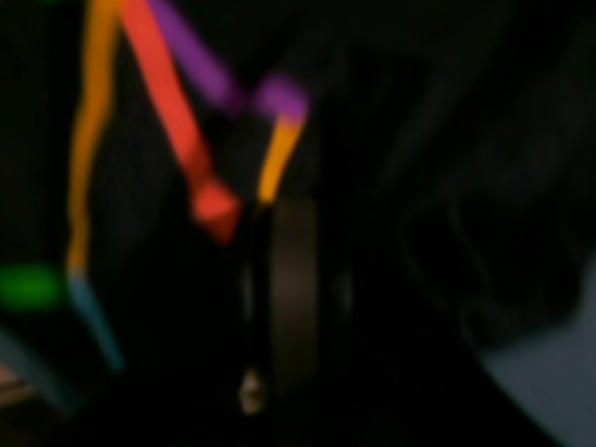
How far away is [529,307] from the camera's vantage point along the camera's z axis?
12.5 cm

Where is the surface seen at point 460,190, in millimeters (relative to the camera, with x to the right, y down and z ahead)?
(34, -7, 127)

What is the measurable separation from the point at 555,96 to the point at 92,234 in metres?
0.109

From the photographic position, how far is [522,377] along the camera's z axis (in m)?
0.125

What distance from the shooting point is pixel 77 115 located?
0.147 metres

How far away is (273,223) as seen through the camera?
0.300ft

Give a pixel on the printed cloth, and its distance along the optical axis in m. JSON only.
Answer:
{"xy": [88, 111], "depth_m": 0.147}

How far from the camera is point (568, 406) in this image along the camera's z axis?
0.402 ft

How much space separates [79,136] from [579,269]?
118 mm

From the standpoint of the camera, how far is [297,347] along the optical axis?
0.089 metres

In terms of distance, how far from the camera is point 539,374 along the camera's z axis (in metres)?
0.124

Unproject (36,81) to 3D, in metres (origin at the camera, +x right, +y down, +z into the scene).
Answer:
(-0.064, -0.034, 0.150)

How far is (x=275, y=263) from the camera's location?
9.0 cm
